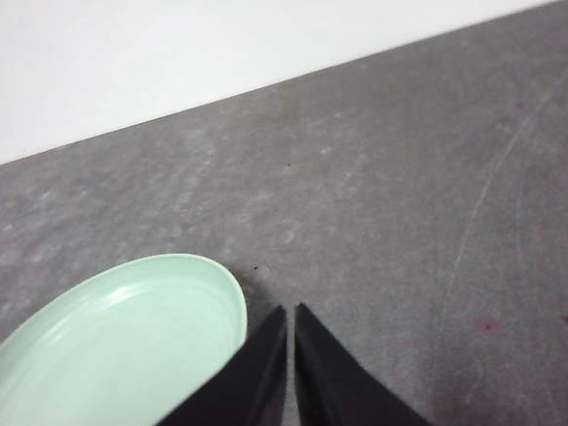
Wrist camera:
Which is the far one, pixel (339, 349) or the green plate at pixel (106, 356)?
the green plate at pixel (106, 356)

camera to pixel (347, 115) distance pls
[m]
approximately 0.522 m

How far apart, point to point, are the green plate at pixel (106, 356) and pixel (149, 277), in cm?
approximately 6.7 cm

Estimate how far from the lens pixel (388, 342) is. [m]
approximately 0.251 m

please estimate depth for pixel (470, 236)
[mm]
approximately 298 mm

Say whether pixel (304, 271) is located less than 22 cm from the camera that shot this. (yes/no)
no

